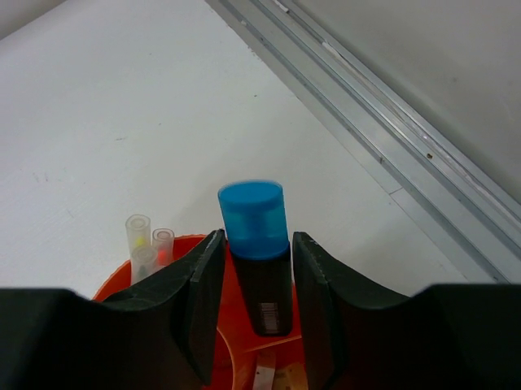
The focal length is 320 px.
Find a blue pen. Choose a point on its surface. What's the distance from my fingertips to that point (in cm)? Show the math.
Where the fingertips would meet: pixel (257, 238), depth ~ 14.9 cm
Blue pen: pixel (252, 205), depth ~ 12.7 cm
Ahead = object depth - fingertip depth = 12.7 - 14.9 = -2.2 cm
Right of the fingertips ~ -0.2 cm
Down from the fingertips ~ -1.6 cm
Total distance = sqrt(ahead**2 + right**2 + down**2) = sqrt((-2.2)**2 + (-0.2)**2 + (-1.6)**2) = 2.7 cm
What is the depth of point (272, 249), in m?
0.136
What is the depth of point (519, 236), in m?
0.281
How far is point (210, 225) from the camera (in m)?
0.300
